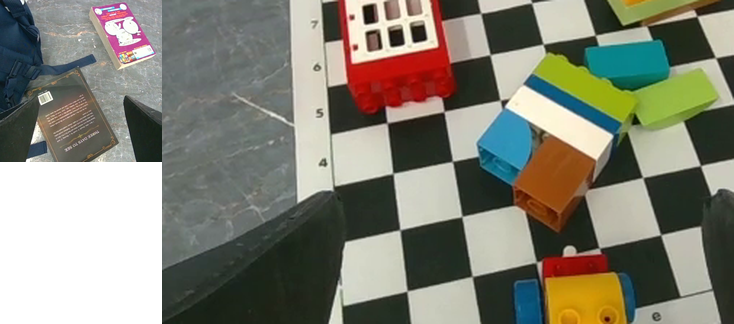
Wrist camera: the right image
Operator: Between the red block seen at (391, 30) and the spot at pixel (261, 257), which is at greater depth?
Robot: The red block seen at (391, 30)
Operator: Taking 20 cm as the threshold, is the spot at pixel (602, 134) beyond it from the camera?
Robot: Yes
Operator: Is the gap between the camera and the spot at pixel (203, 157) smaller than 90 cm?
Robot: Yes
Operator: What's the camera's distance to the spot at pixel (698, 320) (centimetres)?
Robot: 33.1 cm
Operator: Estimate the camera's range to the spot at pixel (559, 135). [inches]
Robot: 14.0 in
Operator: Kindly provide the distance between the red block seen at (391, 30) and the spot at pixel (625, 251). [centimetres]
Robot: 20.0 cm
